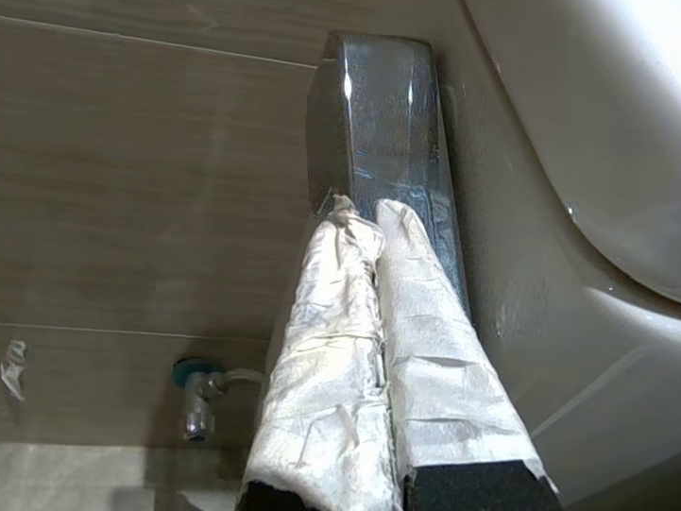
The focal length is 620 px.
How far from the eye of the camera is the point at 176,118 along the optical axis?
1.279 feet

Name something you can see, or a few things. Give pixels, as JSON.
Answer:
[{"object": "chrome flush lever", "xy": [384, 127]}]

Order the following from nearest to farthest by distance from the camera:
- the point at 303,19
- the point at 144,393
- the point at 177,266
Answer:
the point at 303,19 < the point at 177,266 < the point at 144,393

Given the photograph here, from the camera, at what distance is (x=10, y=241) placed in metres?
0.449

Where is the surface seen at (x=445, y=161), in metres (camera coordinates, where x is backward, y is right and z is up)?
(-0.166, 0.028, 0.025)

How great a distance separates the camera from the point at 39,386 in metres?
0.629

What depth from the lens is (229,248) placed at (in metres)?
0.505

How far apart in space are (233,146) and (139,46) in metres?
0.096

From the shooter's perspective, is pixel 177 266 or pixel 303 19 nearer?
pixel 303 19

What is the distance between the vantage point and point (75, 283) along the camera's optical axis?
19.89 inches

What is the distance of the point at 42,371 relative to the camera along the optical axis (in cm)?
60.7

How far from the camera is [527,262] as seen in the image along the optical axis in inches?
5.60

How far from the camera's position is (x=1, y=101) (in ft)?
1.161

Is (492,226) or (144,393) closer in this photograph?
(492,226)

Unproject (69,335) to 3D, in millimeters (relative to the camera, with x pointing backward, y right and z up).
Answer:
(-565, -258, -76)

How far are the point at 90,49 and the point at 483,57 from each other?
0.263 meters

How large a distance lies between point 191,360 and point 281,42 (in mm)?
378

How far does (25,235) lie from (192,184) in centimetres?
13.5
